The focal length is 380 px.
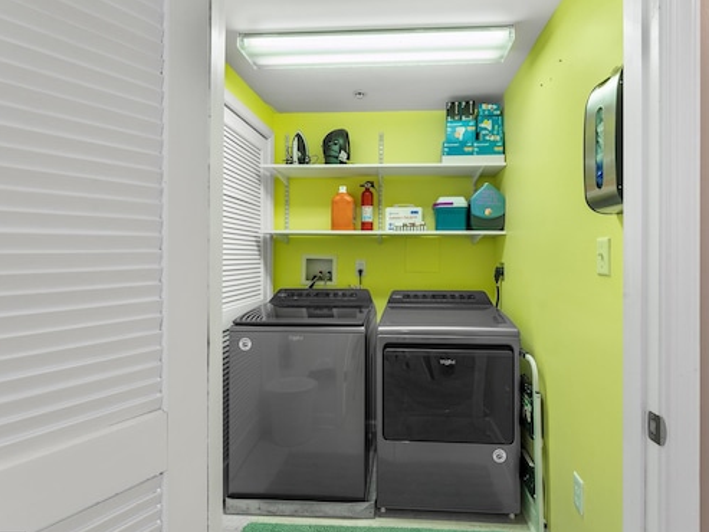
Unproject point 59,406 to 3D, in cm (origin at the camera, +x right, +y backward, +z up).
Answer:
(-47, -66, -22)

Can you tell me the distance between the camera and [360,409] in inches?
79.7

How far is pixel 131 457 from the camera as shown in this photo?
74cm

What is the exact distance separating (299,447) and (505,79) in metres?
2.40

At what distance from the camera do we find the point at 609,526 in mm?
1185

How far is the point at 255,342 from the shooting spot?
6.92 feet

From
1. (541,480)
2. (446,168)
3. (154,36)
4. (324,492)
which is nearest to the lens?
(154,36)

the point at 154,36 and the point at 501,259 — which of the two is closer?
the point at 154,36

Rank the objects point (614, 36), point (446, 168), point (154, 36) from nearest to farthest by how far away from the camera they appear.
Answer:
point (154, 36) < point (614, 36) < point (446, 168)

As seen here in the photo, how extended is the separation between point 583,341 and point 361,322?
1.09 metres

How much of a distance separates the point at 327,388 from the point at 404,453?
1.68 ft

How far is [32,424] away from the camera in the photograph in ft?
2.07

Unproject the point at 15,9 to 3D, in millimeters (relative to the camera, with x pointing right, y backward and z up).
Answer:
(-497, -600, 381)

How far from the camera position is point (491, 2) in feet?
5.04

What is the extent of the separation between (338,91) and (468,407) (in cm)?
202

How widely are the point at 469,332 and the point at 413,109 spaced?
1.67 m

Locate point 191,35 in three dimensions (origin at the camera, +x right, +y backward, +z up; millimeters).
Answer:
(-338, -826, 489)

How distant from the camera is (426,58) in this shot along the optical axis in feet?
6.11

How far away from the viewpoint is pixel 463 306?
2.51 metres

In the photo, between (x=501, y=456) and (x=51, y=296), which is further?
(x=501, y=456)

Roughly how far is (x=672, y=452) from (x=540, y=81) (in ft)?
5.45

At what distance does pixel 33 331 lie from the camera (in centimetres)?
63

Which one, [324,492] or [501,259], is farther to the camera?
[501,259]
